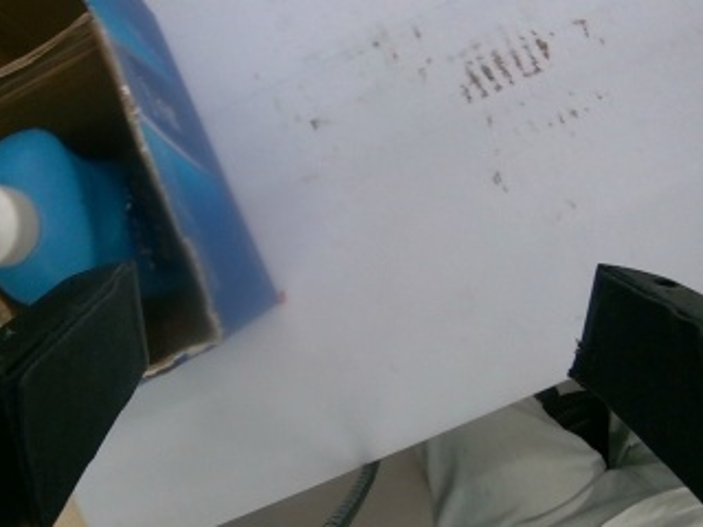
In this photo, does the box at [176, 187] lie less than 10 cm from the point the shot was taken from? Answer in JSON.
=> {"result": false}
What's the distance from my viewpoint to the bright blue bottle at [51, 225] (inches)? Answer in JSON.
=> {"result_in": 7.3}
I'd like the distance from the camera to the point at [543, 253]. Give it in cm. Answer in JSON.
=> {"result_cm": 37.2}
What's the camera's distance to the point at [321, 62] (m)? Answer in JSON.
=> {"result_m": 0.363}
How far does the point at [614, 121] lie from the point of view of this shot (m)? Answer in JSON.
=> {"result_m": 0.372}
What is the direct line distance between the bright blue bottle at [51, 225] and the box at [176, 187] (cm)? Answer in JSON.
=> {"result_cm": 5.4}
